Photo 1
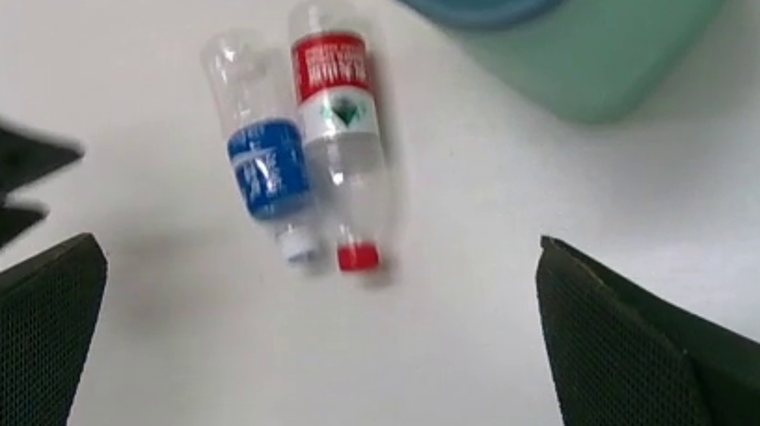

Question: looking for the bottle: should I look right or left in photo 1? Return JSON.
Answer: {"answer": "left"}

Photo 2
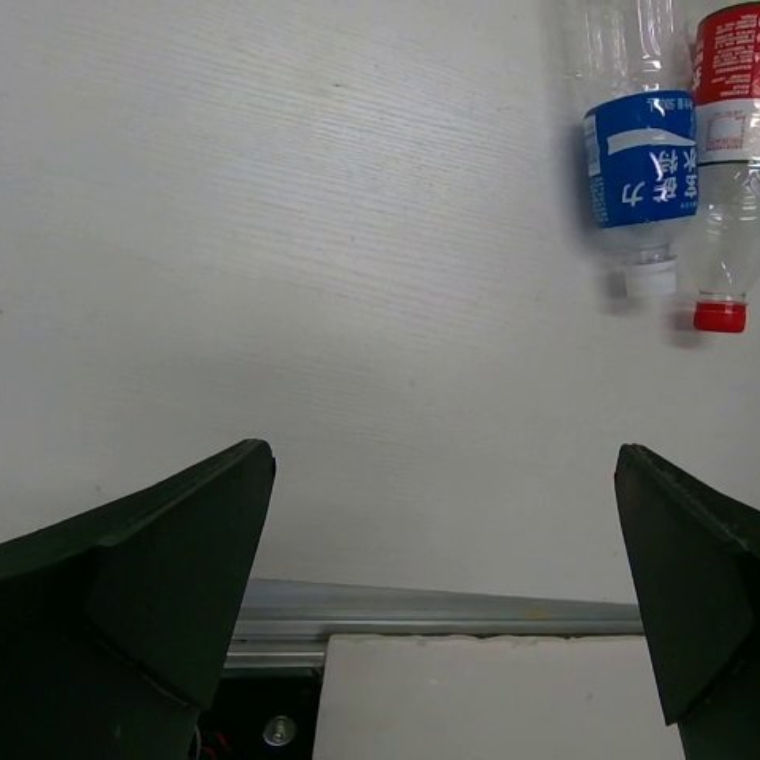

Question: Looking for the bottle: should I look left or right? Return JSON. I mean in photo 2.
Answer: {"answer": "right"}

